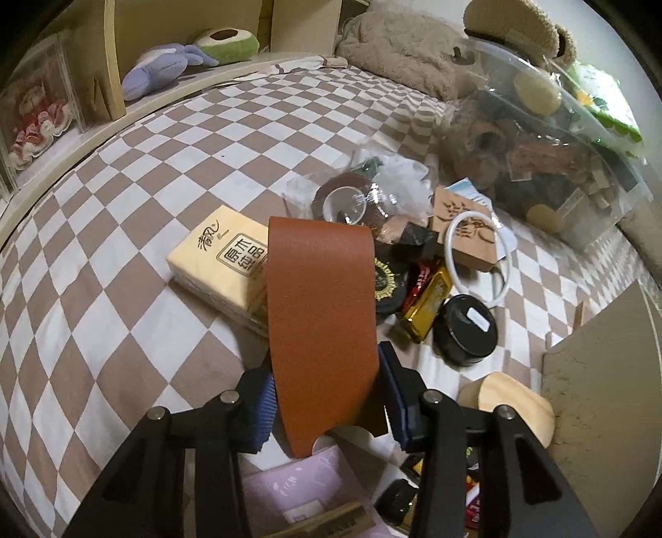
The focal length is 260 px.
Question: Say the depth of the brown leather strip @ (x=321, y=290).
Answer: 9.5 centimetres

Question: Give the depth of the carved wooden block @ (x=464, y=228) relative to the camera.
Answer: 19.4 centimetres

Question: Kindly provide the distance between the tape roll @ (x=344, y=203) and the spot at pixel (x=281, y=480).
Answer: 16.2 centimetres

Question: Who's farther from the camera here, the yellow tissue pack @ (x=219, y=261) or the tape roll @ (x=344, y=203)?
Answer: the tape roll

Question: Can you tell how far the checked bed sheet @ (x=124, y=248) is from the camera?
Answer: 13.8 centimetres

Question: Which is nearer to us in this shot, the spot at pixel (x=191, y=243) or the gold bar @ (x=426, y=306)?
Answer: the spot at pixel (x=191, y=243)

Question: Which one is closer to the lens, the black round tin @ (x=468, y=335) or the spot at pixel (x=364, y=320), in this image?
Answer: the spot at pixel (x=364, y=320)

